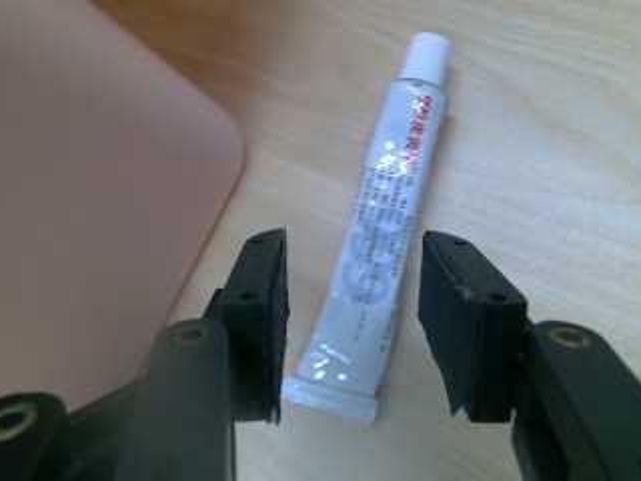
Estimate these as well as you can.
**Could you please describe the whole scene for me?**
A white tube with red and grey printing lies on a pale surface with a wood-grain look, between the two black jaws of a gripper. On the left, part of a smooth, pinkish object with a rounded corner is in view.

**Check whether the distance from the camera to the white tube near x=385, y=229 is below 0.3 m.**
Yes.

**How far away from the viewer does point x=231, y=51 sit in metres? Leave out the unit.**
0.193

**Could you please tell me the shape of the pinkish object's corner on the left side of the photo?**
It's a rounded corner.

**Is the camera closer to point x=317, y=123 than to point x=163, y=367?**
No.

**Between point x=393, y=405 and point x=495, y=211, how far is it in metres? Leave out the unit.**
0.076

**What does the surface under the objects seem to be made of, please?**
It looks like light-coloured wood.

